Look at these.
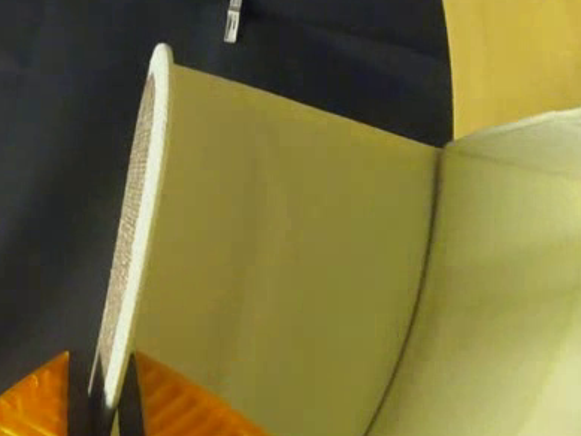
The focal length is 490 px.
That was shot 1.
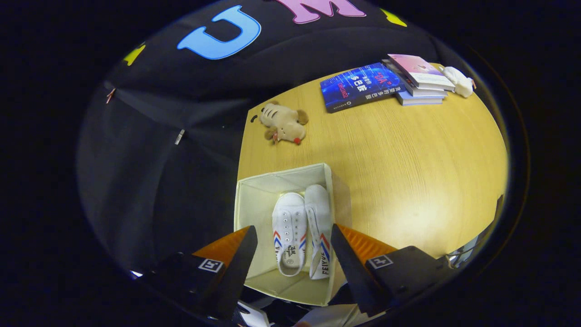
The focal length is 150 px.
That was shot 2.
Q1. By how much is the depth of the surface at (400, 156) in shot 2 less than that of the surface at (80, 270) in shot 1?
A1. 515 mm.

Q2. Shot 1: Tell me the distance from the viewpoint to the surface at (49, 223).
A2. ~804 mm.

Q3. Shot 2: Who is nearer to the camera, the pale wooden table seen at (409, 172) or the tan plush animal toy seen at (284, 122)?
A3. The pale wooden table.

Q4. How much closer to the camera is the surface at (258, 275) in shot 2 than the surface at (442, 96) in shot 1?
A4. 643 mm.

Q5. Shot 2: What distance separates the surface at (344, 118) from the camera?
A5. ~407 mm.

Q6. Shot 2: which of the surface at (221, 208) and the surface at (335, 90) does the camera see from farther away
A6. The surface at (221, 208).

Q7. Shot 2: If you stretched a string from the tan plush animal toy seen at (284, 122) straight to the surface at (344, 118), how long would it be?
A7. ~187 mm.

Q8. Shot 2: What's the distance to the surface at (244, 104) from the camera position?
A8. ~713 mm.

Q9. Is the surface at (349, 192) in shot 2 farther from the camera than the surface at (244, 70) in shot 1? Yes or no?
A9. No.

